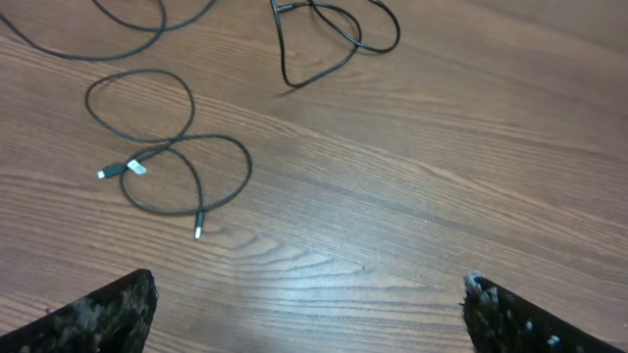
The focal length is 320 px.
What is the depth value of the spot at pixel (253, 176) in centimeters? Tell me briefly.
Answer: I'd say 40.1 centimeters.
How far back from the lens is the spot at pixel (130, 107) in centimeters? Tell me briefly.
Answer: 40.9 centimeters or so.
Give the depth of the spot at pixel (130, 226) relative to the camera. I need it in centimeters. Tell me briefly.
Answer: Its depth is about 35.7 centimeters.
